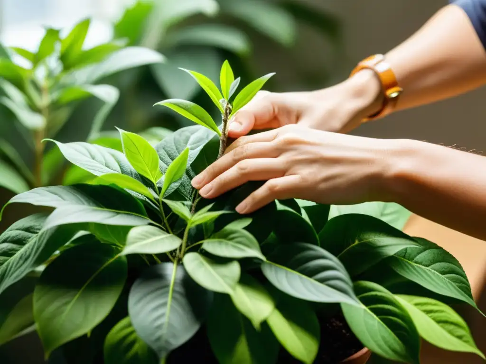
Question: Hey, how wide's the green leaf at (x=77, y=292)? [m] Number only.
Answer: 0.065

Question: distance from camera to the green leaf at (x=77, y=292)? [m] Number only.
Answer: 0.577

